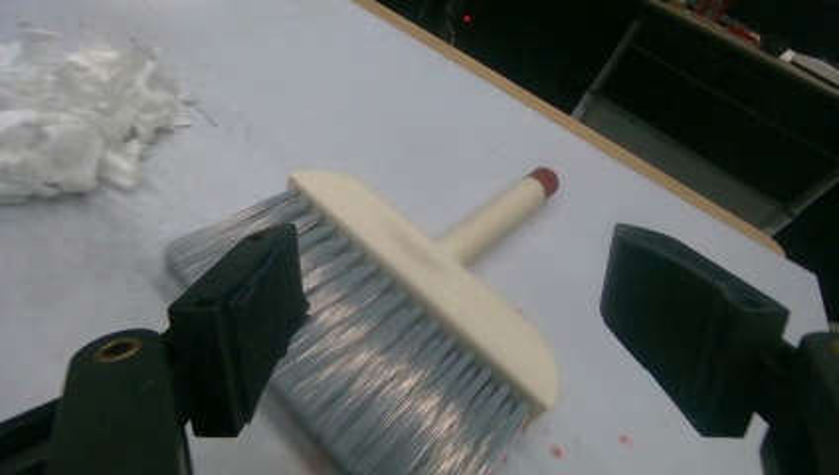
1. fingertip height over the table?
8.6cm.
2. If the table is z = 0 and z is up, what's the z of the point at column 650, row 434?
0.0cm.
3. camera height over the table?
16.0cm.
